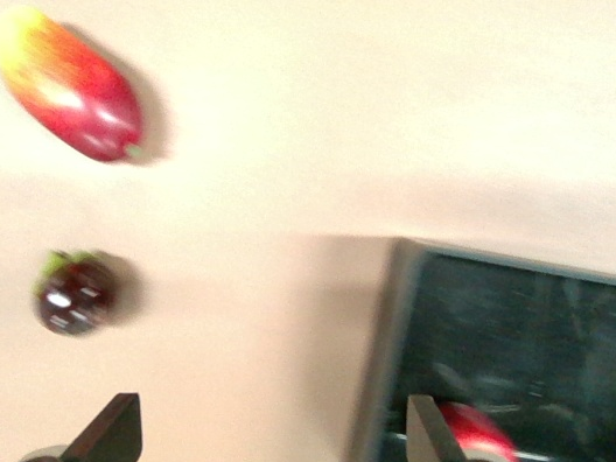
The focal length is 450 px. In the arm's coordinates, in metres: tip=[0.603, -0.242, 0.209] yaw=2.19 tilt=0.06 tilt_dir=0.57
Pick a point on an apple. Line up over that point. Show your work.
Apple: at (476, 433)
Going straight down, the gripper lands at: (290, 284)
Error right in the picture ≈ 0.138 m
Error up in the picture ≈ -0.104 m
Picture right, in the arm's axes = (cos(yaw), sin(yaw)) = (cos(2.19), sin(2.19)) = (-0.580, 0.814)
Picture up, in the arm's axes = (-sin(yaw), cos(yaw)) = (-0.814, -0.580)
Move = error right × picture right + error up × picture up = 0.138 × (-0.580, 0.814) + (-0.104) × (-0.814, -0.580) = (0.005, 0.173) m
Target = tip + move = (0.603, -0.242) + (0.005, 0.173) = (0.608, -0.069) m
Length of the move = √(0.005² + 0.173²) = 0.173 m
Lined up to begin with (within 0.02 m)? 0.173 ≥ 0.02, so no
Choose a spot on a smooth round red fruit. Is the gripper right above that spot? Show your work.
Smooth round red fruit: at (75, 293)
Going straight down, the gripper lands at: (290, 284)
Error right in the picture ≈ -0.157 m
Error up in the picture ≈ 0.007 m
Picture right, in the arm's axes = (cos(yaw), sin(yaw)) = (cos(2.19), sin(2.19)) = (-0.580, 0.814)
Picture up, in the arm's axes = (-sin(yaw), cos(yaw)) = (-0.814, -0.580)
Move = error right × picture right + error up × picture up = -0.157 × (-0.580, 0.814) + 0.007 × (-0.814, -0.580) = (0.085, -0.132) m
Target = tip + move = (0.603, -0.242) + (0.085, -0.132) = (0.688, -0.374) m
Length of the move = √(0.085² + (-0.132)²) = 0.157 m
Lined up (within 0.02 m)? 0.157 ≥ 0.02, so no
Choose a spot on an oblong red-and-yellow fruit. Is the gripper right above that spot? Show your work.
Oblong red-and-yellow fruit: at (71, 83)
Going straight down, the gripper lands at: (290, 284)
Error right in the picture ≈ -0.139 m
Error up in the picture ≈ 0.152 m
Picture right, in the arm's axes = (cos(yaw), sin(yaw)) = (cos(2.19), sin(2.19)) = (-0.580, 0.814)
Picture up, in the arm's axes = (-sin(yaw), cos(yaw)) = (-0.814, -0.580)
Move = error right × picture right + error up × picture up = -0.139 × (-0.580, 0.814) + 0.152 × (-0.814, -0.580) = (-0.043, -0.201) m
Target = tip + move = (0.603, -0.242) + (-0.043, -0.201) = (0.560, -0.443) m
Length of the move = √((-0.043)² + (-0.201)²) = 0.206 m
Lined up (within 0.02 m)? 0.206 ≥ 0.02, so no
